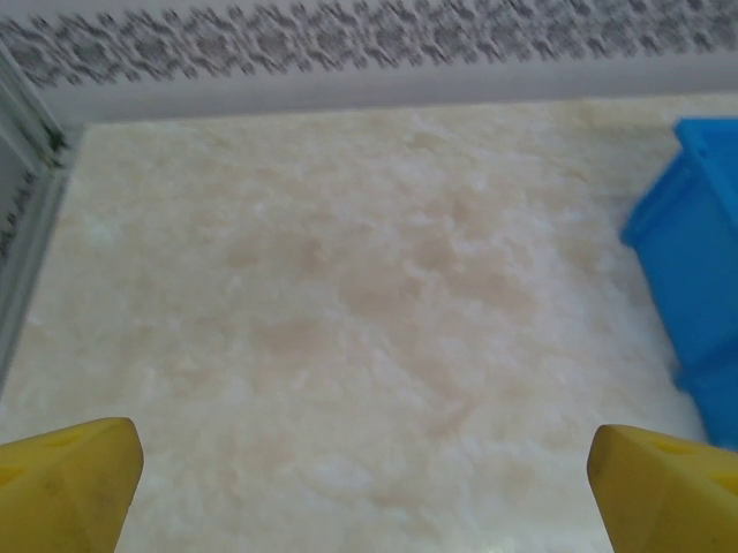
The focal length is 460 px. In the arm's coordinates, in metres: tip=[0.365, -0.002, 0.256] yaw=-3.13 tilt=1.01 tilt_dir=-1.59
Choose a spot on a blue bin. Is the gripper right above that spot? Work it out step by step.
Blue bin: pixel (680, 229)
Where the gripper would land: (350, 525)
Error right in the image ≈ 0.249 m
Error up in the image ≈ 0.195 m
Image right, in the arm's axes = (cos(yaw), sin(yaw)) = (cos(-3.13), sin(-3.13)) = (-1.000, -0.012)
Image up, in the arm's axes = (-sin(yaw), cos(yaw)) = (0.012, -1.000)
Move = error right * image right + error up * image up = 0.249 * (-1.000, -0.012) + 0.195 * (0.012, -1.000) = (-0.247, -0.198) m
New position = tip + move = (0.365, -0.002) + (-0.247, -0.198) = (0.118, -0.200) m
Length of the move = sqrt((-0.247)^2 + (-0.198)^2) = 0.317 m
Lined up (within 0.02 m)? 0.317 >= 0.02, so no
